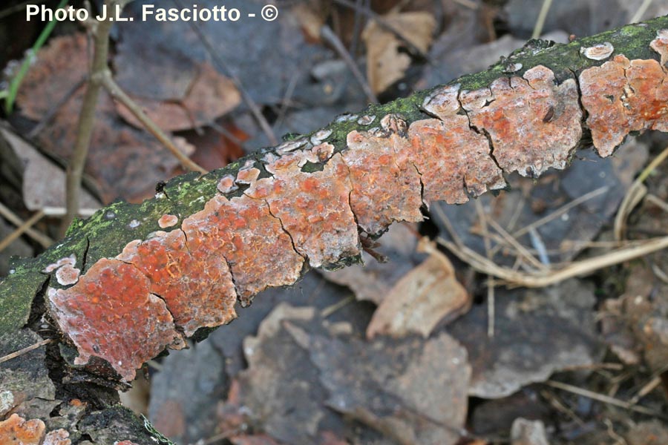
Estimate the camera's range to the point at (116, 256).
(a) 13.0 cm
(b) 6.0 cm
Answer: (a) 13.0 cm
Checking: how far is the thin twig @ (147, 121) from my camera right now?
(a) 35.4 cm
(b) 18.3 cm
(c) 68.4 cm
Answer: (b) 18.3 cm
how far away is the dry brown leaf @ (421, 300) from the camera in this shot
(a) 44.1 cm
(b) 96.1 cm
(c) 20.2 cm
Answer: (c) 20.2 cm
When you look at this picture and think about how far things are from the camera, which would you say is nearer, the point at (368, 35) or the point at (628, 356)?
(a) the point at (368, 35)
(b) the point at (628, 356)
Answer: (b) the point at (628, 356)
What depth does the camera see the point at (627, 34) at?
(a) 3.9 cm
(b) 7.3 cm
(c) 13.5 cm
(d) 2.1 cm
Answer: (c) 13.5 cm
